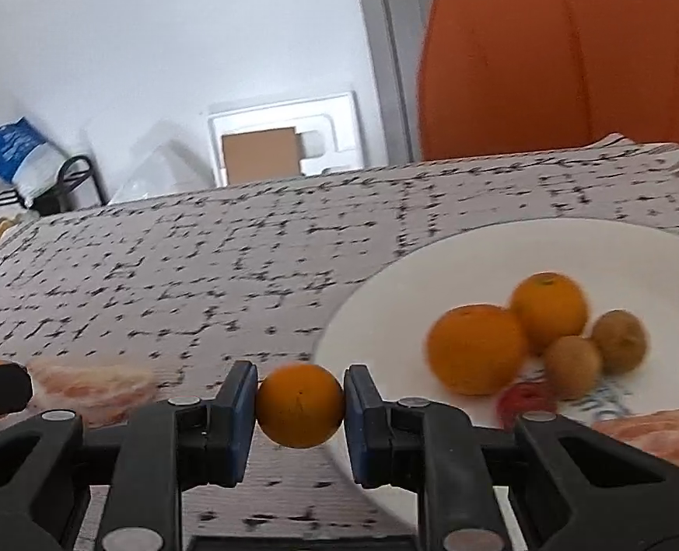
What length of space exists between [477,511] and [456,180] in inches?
15.94

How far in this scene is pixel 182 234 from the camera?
45.6 cm

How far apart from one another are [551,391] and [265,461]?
121mm

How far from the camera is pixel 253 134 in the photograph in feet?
5.53

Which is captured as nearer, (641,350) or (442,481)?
(442,481)

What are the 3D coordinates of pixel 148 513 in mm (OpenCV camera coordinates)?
(-22, 29, 63)

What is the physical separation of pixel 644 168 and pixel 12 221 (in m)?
2.05

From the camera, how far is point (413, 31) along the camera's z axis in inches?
59.45

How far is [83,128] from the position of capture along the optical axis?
5.896 feet

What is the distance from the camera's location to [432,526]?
63mm

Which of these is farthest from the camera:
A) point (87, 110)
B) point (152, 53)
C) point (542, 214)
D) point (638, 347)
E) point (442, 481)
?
point (87, 110)

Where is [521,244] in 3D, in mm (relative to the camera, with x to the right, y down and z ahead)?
(93, -15, 287)

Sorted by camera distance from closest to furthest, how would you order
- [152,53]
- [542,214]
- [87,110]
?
[542,214]
[152,53]
[87,110]

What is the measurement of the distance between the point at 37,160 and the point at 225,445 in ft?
6.34

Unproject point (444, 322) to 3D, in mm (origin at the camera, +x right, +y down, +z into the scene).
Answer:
(43, 20, 237)

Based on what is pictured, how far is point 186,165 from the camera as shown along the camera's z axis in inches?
68.16

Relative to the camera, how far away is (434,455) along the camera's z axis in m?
0.08

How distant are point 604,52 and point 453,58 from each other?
220 millimetres

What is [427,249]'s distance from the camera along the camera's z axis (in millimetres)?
291

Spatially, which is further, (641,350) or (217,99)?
(217,99)

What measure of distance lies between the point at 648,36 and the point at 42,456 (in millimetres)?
794

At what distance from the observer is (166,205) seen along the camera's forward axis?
0.52m

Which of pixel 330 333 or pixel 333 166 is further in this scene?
pixel 333 166
